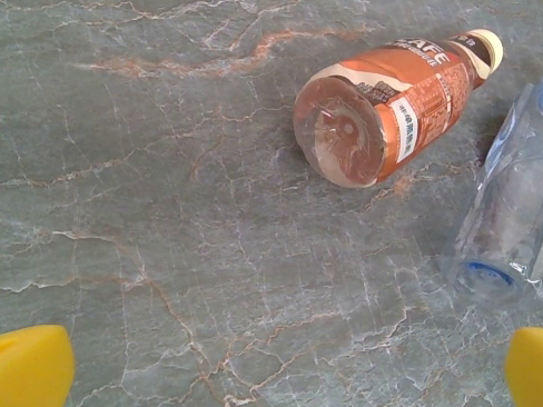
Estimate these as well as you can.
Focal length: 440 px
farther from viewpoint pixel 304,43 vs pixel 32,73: pixel 304,43
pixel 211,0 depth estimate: 237 millimetres
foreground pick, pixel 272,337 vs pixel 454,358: pixel 272,337
